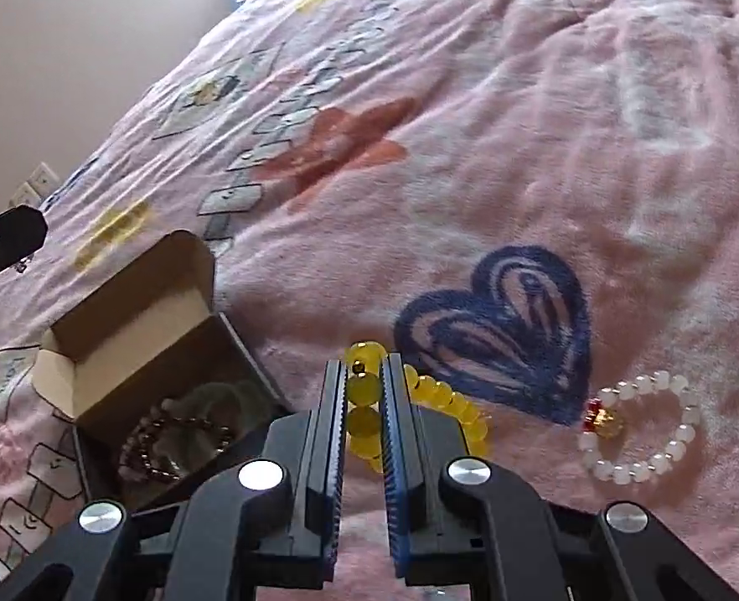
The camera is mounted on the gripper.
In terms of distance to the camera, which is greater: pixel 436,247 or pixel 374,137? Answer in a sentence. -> Between pixel 436,247 and pixel 374,137, the object deeper in the scene is pixel 374,137.
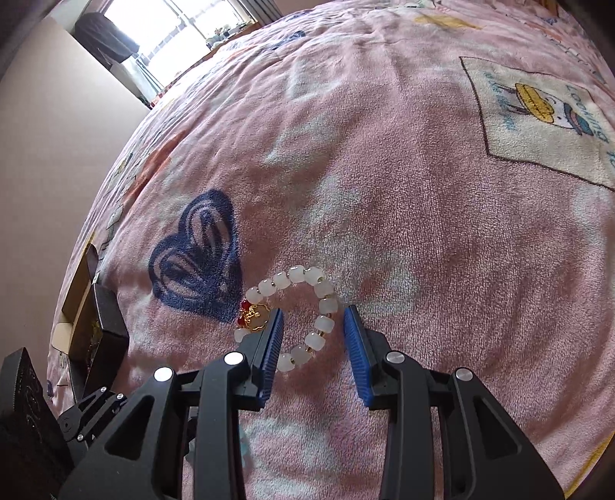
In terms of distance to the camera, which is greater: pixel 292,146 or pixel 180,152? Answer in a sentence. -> Between pixel 292,146 and pixel 180,152, the object deeper in the scene is pixel 180,152.
